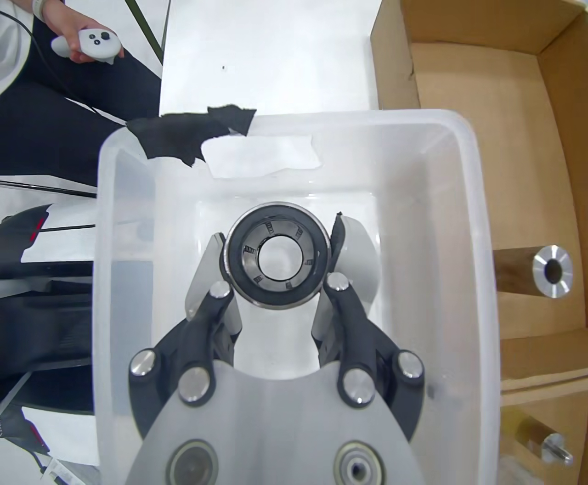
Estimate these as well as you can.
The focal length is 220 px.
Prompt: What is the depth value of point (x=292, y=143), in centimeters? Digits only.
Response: 12.5

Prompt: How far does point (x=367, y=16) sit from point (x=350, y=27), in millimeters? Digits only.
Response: 26

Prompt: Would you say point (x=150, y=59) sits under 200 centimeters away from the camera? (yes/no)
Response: yes

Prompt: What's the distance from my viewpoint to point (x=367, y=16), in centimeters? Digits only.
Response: 23.1

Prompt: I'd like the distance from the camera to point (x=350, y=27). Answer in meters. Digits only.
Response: 0.230

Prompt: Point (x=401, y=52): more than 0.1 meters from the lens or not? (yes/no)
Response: yes

